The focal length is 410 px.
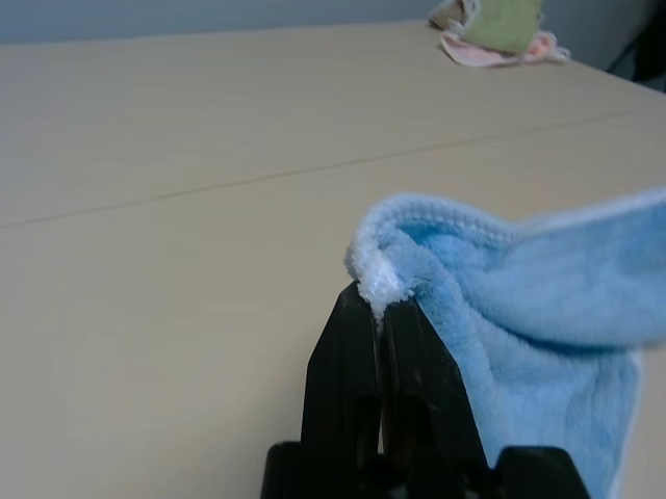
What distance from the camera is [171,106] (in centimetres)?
58.1

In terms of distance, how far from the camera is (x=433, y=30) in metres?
0.954

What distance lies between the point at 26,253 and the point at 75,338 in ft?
0.389

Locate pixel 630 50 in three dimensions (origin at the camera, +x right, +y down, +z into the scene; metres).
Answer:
(1.354, -0.922, 1.859)

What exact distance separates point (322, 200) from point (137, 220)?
17.8 centimetres

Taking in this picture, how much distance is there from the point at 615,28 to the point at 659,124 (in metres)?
1.579

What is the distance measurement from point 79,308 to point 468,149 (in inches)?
17.87

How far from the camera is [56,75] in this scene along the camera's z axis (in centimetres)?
65.8

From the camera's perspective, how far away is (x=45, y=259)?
0.341 meters

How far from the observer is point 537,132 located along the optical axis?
0.563 meters

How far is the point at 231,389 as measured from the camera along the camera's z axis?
259 mm

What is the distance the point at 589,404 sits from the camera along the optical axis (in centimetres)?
21.3

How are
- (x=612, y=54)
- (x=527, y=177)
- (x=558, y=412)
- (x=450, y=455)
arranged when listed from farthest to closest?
1. (x=612, y=54)
2. (x=527, y=177)
3. (x=558, y=412)
4. (x=450, y=455)

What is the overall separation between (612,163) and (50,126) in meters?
0.716

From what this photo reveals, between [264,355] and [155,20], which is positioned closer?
[264,355]

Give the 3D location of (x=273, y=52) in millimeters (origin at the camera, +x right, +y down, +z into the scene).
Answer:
(-118, -386, 788)

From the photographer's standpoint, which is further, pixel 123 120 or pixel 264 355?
pixel 123 120

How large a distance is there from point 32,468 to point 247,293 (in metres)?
0.163

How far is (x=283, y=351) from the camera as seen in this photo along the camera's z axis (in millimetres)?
281

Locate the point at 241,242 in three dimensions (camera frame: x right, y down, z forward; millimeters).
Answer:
(-82, -8, 366)

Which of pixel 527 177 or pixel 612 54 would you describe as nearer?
pixel 527 177

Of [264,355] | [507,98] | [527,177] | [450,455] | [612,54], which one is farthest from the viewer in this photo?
[612,54]

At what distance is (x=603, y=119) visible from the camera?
2.000ft
